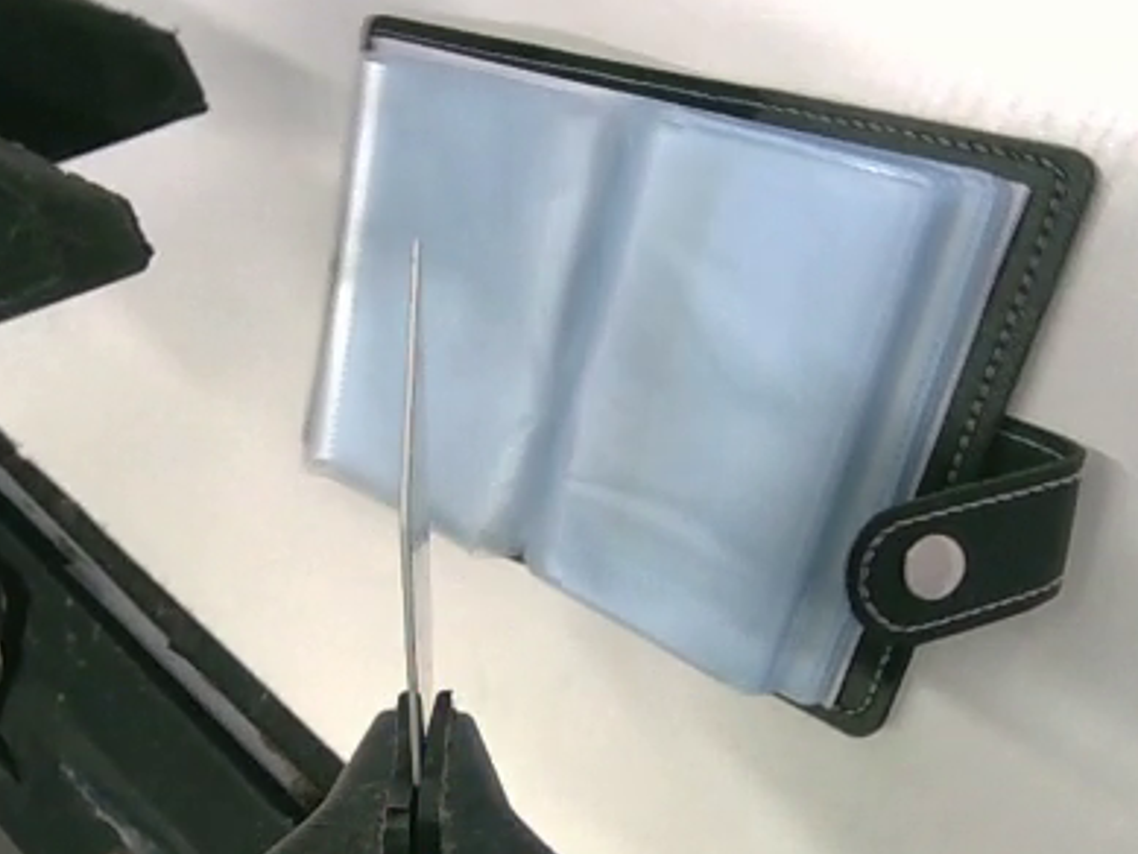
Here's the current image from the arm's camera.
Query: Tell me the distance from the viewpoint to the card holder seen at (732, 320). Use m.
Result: It's roughly 0.204 m from the lens.
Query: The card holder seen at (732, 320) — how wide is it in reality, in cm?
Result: About 10.1 cm.
